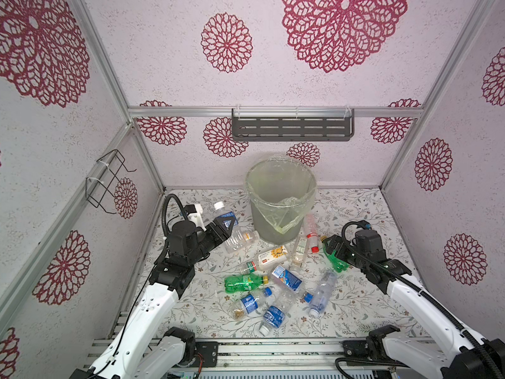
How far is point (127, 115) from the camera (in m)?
0.934
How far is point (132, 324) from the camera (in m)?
0.451
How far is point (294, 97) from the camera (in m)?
0.920
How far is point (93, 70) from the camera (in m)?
0.780
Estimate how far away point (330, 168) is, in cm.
120.3
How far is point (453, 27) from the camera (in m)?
0.754
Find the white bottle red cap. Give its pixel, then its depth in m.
(310, 224), 1.020 m
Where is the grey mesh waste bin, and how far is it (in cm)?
(281, 196), 80.9 cm
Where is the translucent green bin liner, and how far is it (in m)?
(276, 185), 0.972 m
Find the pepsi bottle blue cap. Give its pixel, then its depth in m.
(248, 303), 0.805 m
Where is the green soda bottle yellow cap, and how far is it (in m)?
(249, 281), 0.856 m
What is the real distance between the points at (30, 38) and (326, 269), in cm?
111.5
